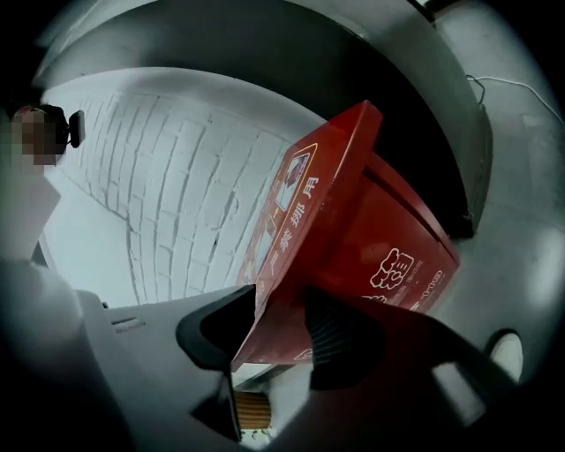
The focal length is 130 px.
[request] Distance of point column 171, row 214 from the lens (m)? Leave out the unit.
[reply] 0.30
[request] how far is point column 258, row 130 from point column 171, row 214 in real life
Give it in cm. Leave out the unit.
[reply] 31
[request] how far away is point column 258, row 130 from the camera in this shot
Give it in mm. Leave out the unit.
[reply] 255
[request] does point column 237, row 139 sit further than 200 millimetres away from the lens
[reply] yes
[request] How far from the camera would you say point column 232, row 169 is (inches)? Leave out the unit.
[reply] 11
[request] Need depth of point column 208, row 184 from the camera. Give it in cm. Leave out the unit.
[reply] 29
